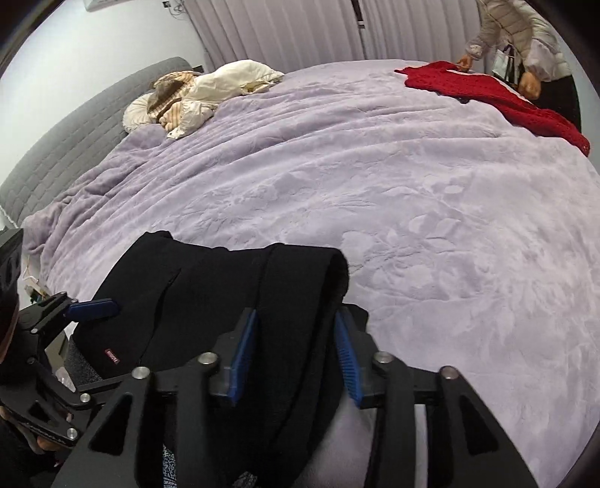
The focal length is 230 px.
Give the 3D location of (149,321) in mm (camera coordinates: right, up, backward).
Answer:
(-116, -53, -152)

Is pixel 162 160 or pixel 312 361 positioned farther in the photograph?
pixel 162 160

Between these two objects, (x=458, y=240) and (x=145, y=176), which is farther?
(x=145, y=176)

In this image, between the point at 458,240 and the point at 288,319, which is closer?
the point at 288,319

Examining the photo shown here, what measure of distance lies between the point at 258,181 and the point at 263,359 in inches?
10.79

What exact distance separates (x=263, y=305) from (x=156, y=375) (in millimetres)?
70

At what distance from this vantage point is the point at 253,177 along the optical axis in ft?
1.113

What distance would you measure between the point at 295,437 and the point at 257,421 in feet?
0.069

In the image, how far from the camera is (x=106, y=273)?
306 millimetres

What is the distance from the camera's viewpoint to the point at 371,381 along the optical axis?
0.211ft

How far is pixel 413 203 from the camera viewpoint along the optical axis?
0.710 ft

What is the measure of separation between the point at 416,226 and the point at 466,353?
127 mm

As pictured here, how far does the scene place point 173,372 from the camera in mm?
69

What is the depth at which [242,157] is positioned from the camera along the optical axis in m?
0.410

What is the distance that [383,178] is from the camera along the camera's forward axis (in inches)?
9.94

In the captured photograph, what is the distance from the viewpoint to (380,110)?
1.227 feet

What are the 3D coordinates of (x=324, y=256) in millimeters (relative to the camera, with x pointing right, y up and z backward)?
(18, -1, -133)
